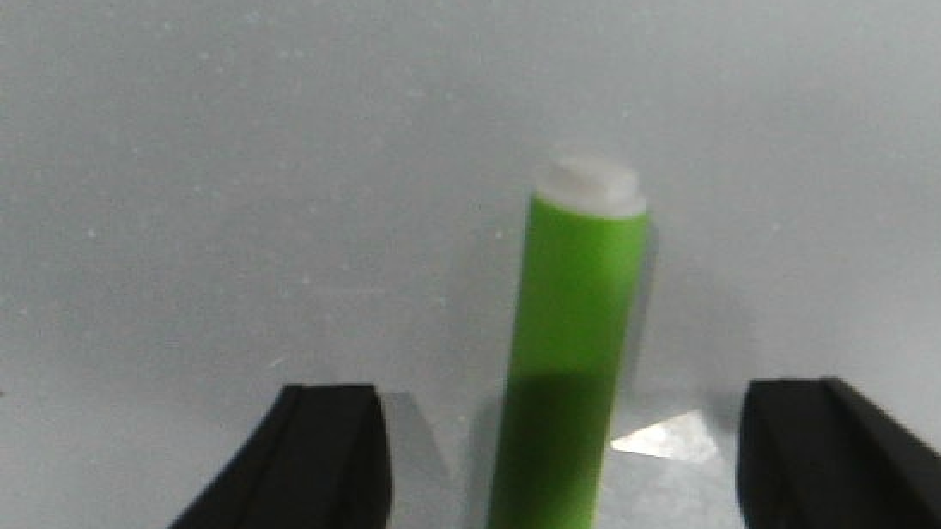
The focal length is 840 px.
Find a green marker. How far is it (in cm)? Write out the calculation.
Position in the image: (586, 222)
Opposite edges: (504, 401), (608, 415)
Size in pixels = sqrt((608 - 504)**2 + (415 - 401)**2) = 105 px
True size ~ 1.4 cm
Depth = focal length * true size / size in pixels = 840 * 1.4 / 105 = 11.2 cm
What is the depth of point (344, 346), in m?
0.13
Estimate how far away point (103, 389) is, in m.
0.13
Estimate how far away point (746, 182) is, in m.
0.12
